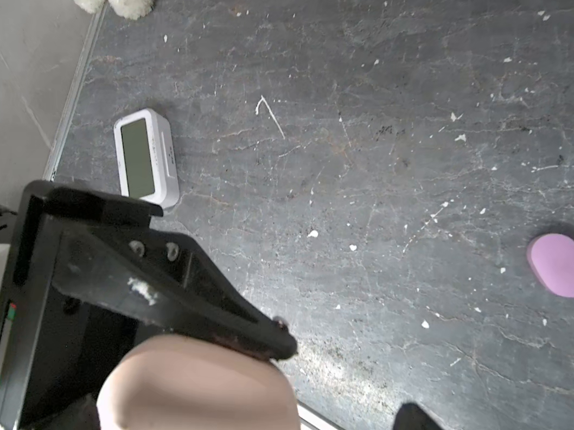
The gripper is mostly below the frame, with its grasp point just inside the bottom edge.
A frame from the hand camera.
The lateral offset of the peach charging case located at (x=199, y=425) from the gripper fingertips is 0.012 meters left.
On the wrist cam picture, the peach charging case located at (x=199, y=425) is away from where the fingers aim, vertically, by 0.006 meters down.
